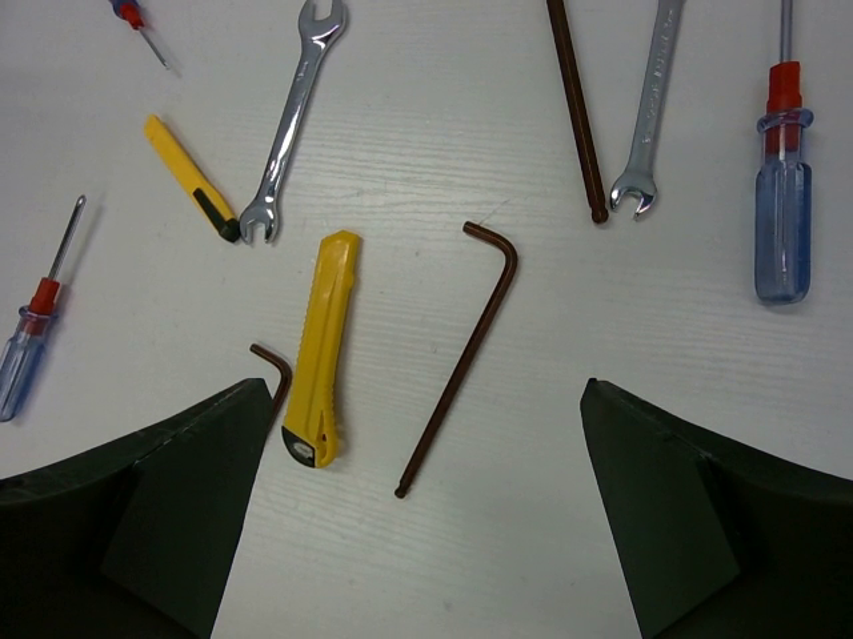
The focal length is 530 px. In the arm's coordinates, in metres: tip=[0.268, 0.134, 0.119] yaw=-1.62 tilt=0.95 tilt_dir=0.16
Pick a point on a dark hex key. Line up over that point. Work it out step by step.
Dark hex key: at (467, 353)
Where the gripper would land: (493, 374)
Offset right in the image ≈ -0.012 m
Offset up in the image ≈ 0.010 m
Image right, in the arm's axes = (cos(yaw), sin(yaw)) = (cos(-1.62), sin(-1.62)) = (-0.049, -0.999)
Image up, in the arm's axes = (-sin(yaw), cos(yaw)) = (0.999, -0.049)
Move = offset right × image right + offset up × image up = -0.012 × (-0.049, -0.999) + 0.010 × (0.999, -0.049) = (0.011, 0.011) m
New position = tip + move = (0.268, 0.134) + (0.011, 0.011) = (0.279, 0.145) m
Distance to move = √(0.011² + 0.011²) = 0.016 m
Already lined up (within 0.02 m)? 0.016 < 0.02, so yes
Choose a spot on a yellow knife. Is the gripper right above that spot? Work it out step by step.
Yellow knife: at (320, 349)
Where the gripper would land: (493, 374)
Offset right in the image ≈ -0.090 m
Offset up in the image ≈ 0.014 m
Image right, in the arm's axes = (cos(yaw), sin(yaw)) = (cos(-1.62), sin(-1.62)) = (-0.049, -0.999)
Image up, in the arm's axes = (-sin(yaw), cos(yaw)) = (0.999, -0.049)
Move = offset right × image right + offset up × image up = -0.090 × (-0.049, -0.999) + 0.014 × (0.999, -0.049) = (0.018, 0.089) m
New position = tip + move = (0.268, 0.134) + (0.018, 0.089) = (0.286, 0.223) m
Distance to move = √(0.018² + 0.089²) = 0.091 m
Lined up (within 0.02 m)? 0.091 ≥ 0.02, so no
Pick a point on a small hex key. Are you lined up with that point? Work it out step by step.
Small hex key: at (276, 362)
Where the gripper would land: (493, 374)
Offset right in the image ≈ -0.121 m
Offset up in the image ≈ 0.006 m
Image right, in the arm's axes = (cos(yaw), sin(yaw)) = (cos(-1.62), sin(-1.62)) = (-0.049, -0.999)
Image up, in the arm's axes = (-sin(yaw), cos(yaw)) = (0.999, -0.049)
Move = offset right × image right + offset up × image up = -0.121 × (-0.049, -0.999) + 0.006 × (0.999, -0.049) = (0.012, 0.121) m
New position = tip + move = (0.268, 0.134) + (0.012, 0.121) = (0.280, 0.255) m
Distance to move = √(0.012² + 0.121²) = 0.122 m
Lined up (within 0.02 m)? 0.122 ≥ 0.02, so no
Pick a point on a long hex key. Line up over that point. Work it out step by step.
Long hex key: at (573, 107)
Where the gripper would land: (493, 374)
Offset right in the image ≈ 0.043 m
Offset up in the image ≈ 0.128 m
Image right, in the arm's axes = (cos(yaw), sin(yaw)) = (cos(-1.62), sin(-1.62)) = (-0.049, -0.999)
Image up, in the arm's axes = (-sin(yaw), cos(yaw)) = (0.999, -0.049)
Move = offset right × image right + offset up × image up = 0.043 × (-0.049, -0.999) + 0.128 × (0.999, -0.049) = (0.126, -0.049) m
New position = tip + move = (0.268, 0.134) + (0.126, -0.049) = (0.394, 0.085) m
Distance to move = √(0.126² + (-0.049)²) = 0.135 m
Already lined up (within 0.02 m)? 0.135 ≥ 0.02, so no
